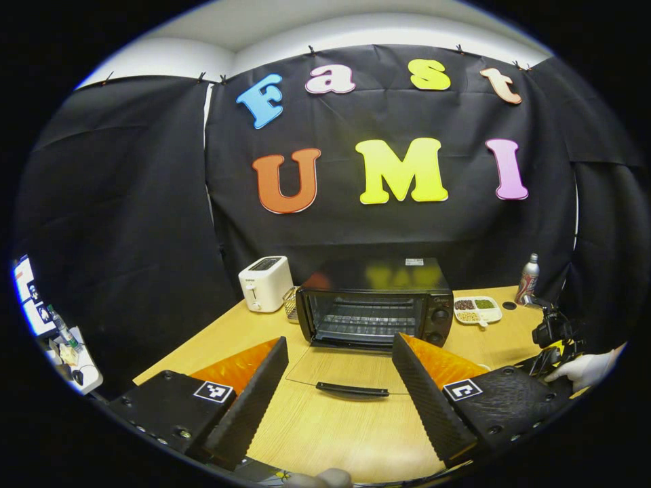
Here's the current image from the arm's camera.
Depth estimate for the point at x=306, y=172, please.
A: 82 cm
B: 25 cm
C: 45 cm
A
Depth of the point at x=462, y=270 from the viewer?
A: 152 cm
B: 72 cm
B
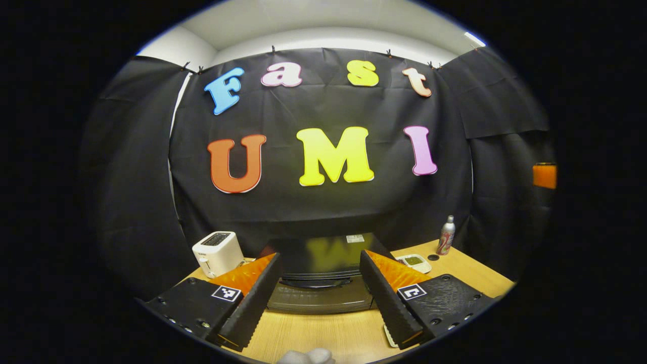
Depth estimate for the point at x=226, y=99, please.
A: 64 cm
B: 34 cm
A
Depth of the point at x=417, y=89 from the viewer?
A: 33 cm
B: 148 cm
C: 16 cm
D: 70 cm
D
